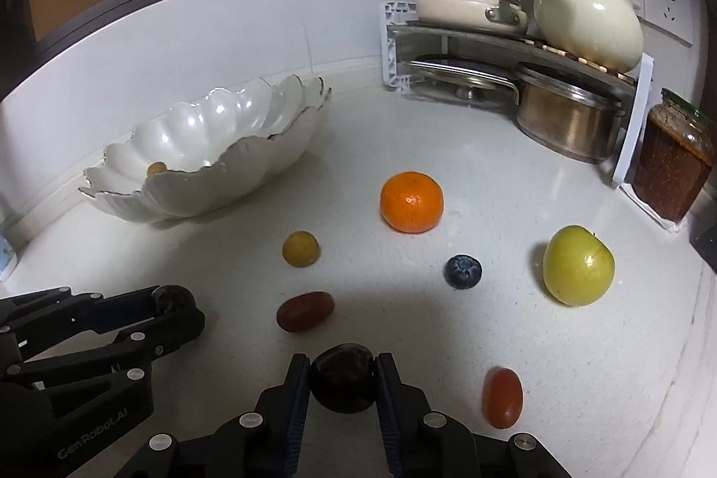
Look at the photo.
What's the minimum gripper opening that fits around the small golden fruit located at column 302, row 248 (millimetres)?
Approximately 23mm.
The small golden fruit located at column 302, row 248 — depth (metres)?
The camera is 0.186m from the small golden fruit located at column 302, row 248.
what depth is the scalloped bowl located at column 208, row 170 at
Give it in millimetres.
Roughly 187mm from the viewpoint.
